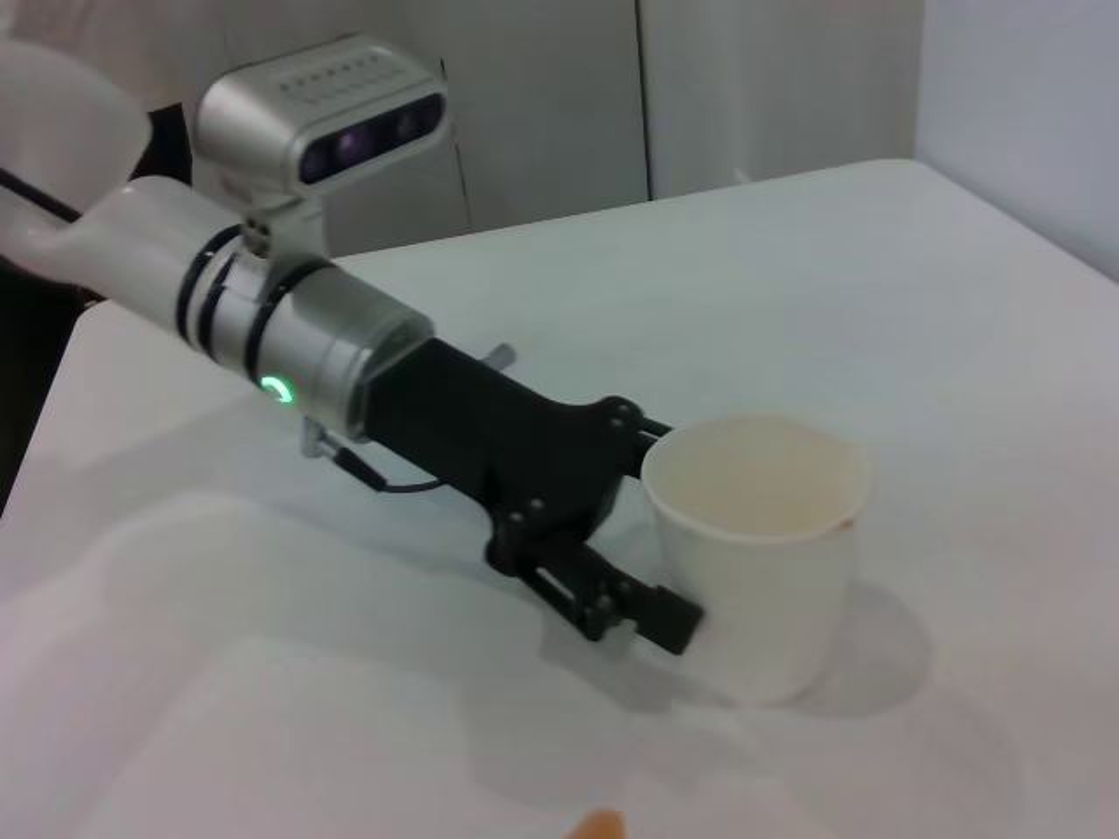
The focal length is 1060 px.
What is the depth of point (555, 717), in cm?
38.2
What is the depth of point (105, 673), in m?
0.419
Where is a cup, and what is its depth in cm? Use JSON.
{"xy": [759, 497], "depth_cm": 38.4}
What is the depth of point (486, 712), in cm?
38.7
